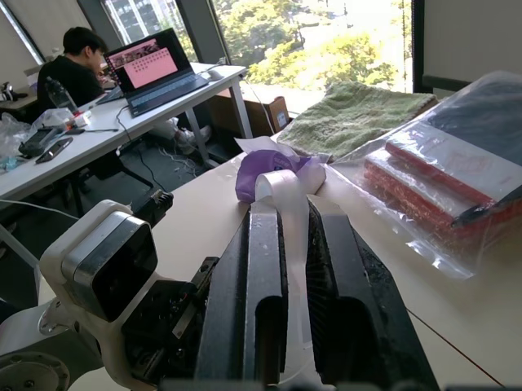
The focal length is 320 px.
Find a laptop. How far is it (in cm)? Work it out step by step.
Location: (151, 69)
Edge pixels: (119, 86), (185, 56)
Span in the image = sqrt((185 - 119)**2 + (86 - 56)**2) = 72 px
Actual span ~ 32.5 cm
Depth = focal length * actual span / span in the image = 320 * 32.5 / 72 = 144.4 cm
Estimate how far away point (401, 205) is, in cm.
40.8
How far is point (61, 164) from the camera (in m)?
1.100
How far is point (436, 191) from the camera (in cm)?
37.5
